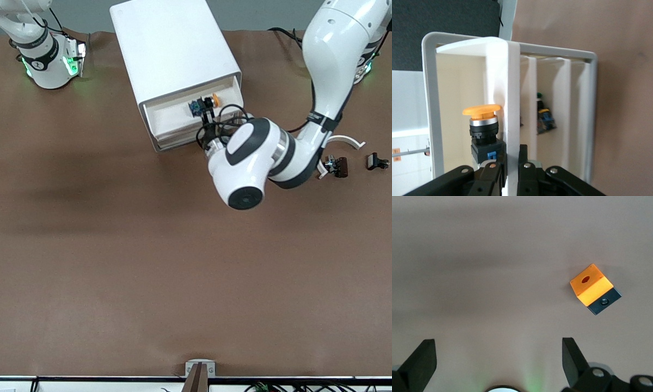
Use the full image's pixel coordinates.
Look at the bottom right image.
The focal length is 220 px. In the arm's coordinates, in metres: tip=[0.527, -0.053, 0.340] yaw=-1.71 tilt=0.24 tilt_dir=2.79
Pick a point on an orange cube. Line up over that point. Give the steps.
Orange cube: at (590, 285)
Going straight down, the gripper lands at: (514, 237)
Error right in the picture ≈ 0.158 m
Error up in the picture ≈ -0.084 m
Picture right, in the arm's axes = (cos(yaw), sin(yaw)) = (cos(-1.71), sin(-1.71)) = (-0.139, -0.990)
Picture up, in the arm's axes = (-sin(yaw), cos(yaw)) = (0.990, -0.139)
Move = error right × picture right + error up × picture up = 0.158 × (-0.139, -0.990) + (-0.084) × (0.990, -0.139) = (-0.105, -0.145) m
New position = tip + move = (0.527, -0.053) + (-0.105, -0.145) = (0.422, -0.198) m
Distance to move = √((-0.105)² + (-0.145)²) = 0.179 m
Already lined up (within 0.02 m)? 0.179 ≥ 0.02, so no
